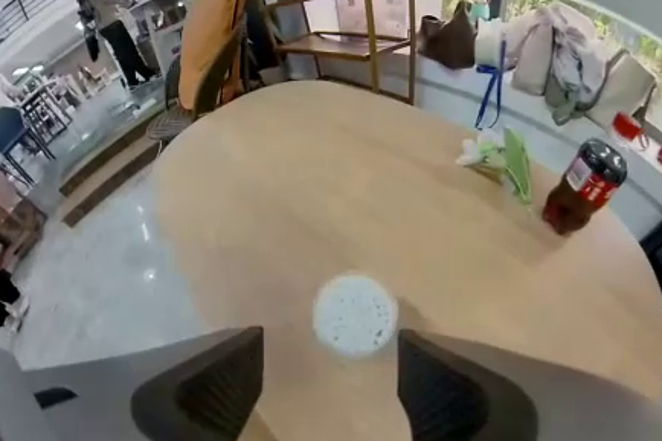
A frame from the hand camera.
Input: Find the true width of the white cap.
A: 2.9 centimetres
B: 6.0 centimetres
Output: B
